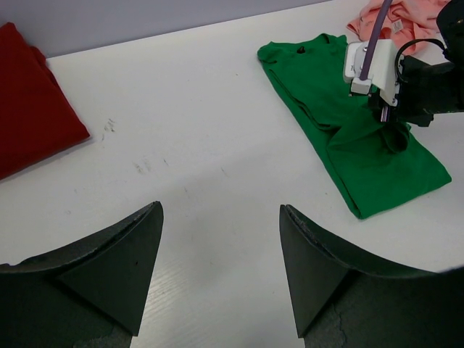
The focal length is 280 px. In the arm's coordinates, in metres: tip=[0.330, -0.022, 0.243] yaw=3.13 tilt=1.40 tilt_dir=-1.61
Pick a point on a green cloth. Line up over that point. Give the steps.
Green cloth: pixel (378, 164)
Going straight down, the gripper lands at: (200, 282)
Offset right in the image ≈ 0.280 m
Offset up in the image ≈ 0.192 m
Image right, in the arm's axes = (cos(yaw), sin(yaw)) = (cos(3.13), sin(3.13)) = (-1.000, 0.012)
Image up, in the arm's axes = (-sin(yaw), cos(yaw)) = (-0.012, -1.000)
Move = offset right * image right + offset up * image up = 0.280 * (-1.000, 0.012) + 0.192 * (-0.012, -1.000) = (-0.282, -0.189) m
New position = tip + move = (0.330, -0.022) + (-0.282, -0.189) = (0.048, -0.211) m
Distance to move = sqrt((-0.282)^2 + (-0.189)^2) = 0.339 m
Lined up before moving (within 0.02 m)? 0.339 >= 0.02, so no
